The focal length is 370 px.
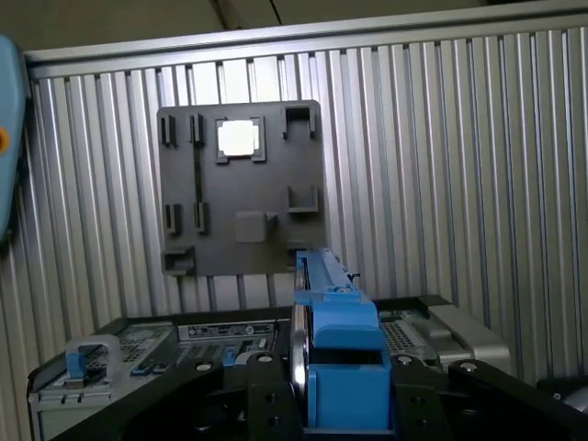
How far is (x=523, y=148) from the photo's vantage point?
0.458 m

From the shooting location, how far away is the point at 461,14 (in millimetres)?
454

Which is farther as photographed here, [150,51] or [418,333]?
[150,51]

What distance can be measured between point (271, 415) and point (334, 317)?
0.039m

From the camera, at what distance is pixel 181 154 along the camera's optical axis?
1.490ft

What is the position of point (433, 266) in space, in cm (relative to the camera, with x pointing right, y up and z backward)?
(17.9, -5.3, -46.5)

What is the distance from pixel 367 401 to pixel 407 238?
15.10 inches

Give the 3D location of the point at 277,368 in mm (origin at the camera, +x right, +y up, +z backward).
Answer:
(-5, -43, -109)

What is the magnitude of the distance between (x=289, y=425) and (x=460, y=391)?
5.8cm

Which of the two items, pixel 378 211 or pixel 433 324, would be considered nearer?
pixel 433 324

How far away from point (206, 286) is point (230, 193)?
12.3 centimetres

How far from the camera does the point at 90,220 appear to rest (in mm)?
465

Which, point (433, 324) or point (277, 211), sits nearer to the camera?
point (433, 324)

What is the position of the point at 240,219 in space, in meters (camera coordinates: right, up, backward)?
(-0.047, 0.006, -0.323)

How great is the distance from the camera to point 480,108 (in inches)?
18.03

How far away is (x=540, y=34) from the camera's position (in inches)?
17.91

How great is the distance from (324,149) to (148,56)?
256 mm

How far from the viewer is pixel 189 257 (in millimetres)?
452

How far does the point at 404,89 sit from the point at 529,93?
0.522 ft

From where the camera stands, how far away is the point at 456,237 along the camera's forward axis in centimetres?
46.3

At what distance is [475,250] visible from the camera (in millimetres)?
463
